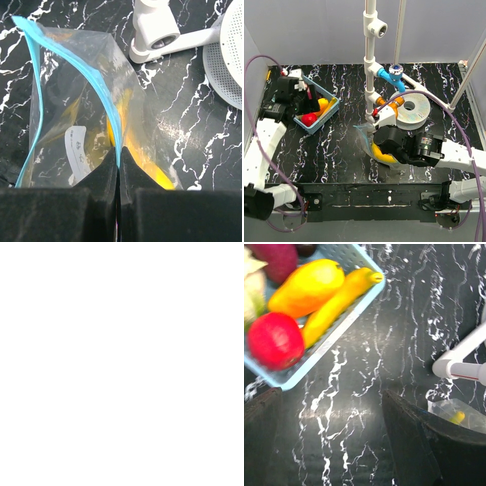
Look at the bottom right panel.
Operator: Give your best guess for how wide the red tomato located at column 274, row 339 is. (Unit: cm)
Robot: 7.0 centimeters
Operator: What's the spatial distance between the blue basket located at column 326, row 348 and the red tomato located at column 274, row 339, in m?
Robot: 0.065 meters
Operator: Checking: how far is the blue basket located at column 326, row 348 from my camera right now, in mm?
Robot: 283 millimeters
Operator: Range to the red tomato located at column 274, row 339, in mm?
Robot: 271 millimeters
